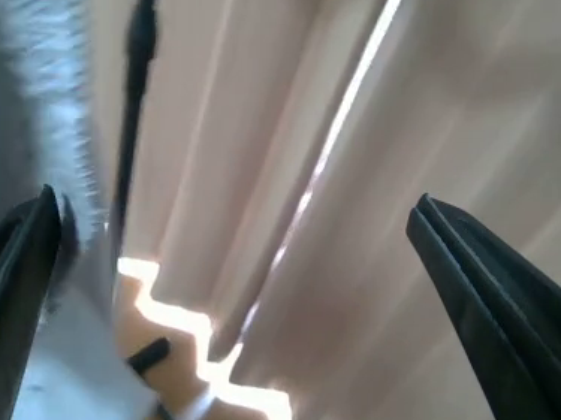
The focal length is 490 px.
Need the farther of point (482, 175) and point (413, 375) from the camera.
point (413, 375)

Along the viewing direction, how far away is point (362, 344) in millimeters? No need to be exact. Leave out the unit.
754

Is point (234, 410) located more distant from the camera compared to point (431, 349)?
Yes.

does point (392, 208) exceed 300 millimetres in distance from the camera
Yes.

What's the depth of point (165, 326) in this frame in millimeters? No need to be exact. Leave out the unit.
1028

